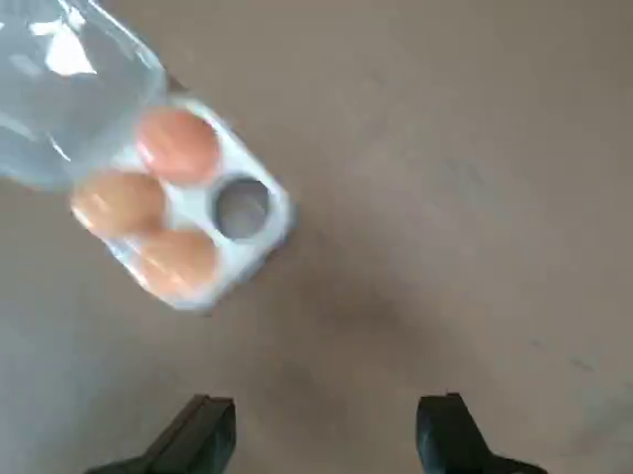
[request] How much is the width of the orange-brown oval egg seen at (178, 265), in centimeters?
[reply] Approx. 4.4 cm.
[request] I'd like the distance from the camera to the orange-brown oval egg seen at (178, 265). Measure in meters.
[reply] Approx. 0.249 m.
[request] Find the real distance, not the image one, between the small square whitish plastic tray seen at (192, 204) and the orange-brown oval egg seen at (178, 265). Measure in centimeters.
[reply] Approx. 3.8 cm.
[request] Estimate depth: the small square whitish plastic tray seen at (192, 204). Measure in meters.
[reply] Approx. 0.257 m.
